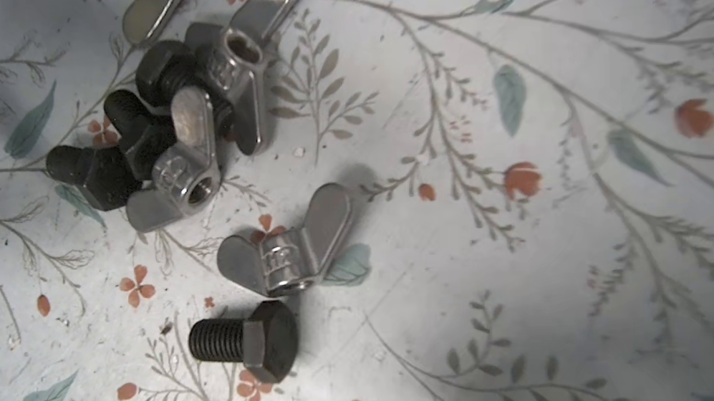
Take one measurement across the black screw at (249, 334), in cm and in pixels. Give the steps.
Actual span ≈ 3.3 cm
Edges: (204, 320), (297, 350)
Span in pixels = √((297 - 204)² + (350 - 320)²) = 98 px
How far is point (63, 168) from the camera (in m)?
0.181
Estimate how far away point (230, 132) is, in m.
0.183
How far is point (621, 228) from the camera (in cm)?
14.8
